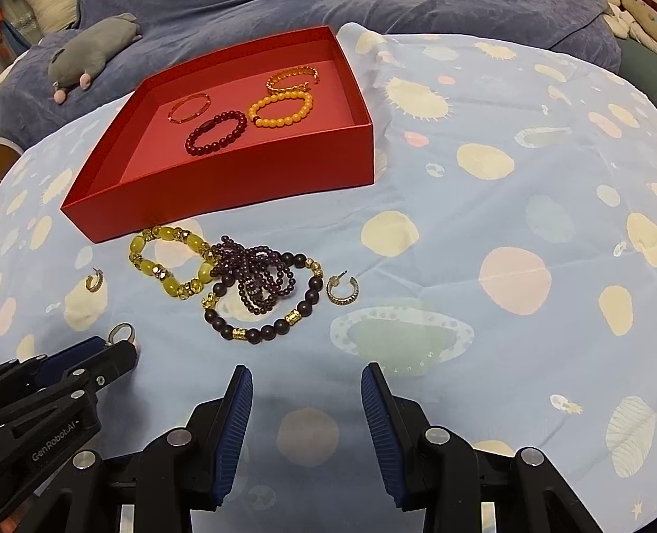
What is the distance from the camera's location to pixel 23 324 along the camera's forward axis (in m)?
0.20

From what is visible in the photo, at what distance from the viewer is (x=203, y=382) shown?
161 mm

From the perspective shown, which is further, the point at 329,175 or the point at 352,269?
the point at 329,175

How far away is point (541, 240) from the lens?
7.09 inches

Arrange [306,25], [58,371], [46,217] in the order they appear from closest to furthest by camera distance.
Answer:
[58,371]
[46,217]
[306,25]

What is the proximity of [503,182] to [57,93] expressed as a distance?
133.3 cm

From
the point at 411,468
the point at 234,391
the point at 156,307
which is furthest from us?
the point at 156,307

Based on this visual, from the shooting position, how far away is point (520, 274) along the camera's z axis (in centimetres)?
17.0

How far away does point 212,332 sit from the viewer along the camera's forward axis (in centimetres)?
17.8

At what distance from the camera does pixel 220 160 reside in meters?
0.19

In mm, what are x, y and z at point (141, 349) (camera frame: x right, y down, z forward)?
(-117, 51, 177)

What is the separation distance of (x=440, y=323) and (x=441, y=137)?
0.16 m

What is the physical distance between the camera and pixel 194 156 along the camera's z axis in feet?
0.90

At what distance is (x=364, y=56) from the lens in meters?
0.33

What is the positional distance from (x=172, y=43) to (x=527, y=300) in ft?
3.62

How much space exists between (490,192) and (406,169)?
0.204 ft

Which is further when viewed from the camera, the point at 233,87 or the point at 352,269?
the point at 233,87

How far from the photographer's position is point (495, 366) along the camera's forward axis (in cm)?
14.5

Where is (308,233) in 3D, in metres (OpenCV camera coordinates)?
(-0.013, -0.021, 0.205)

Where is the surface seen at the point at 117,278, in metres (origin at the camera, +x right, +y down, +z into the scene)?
(-0.158, 0.006, 0.211)

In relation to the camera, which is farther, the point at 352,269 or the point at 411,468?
the point at 352,269

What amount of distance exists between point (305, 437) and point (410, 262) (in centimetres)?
11.0

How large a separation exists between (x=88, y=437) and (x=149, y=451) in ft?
0.20
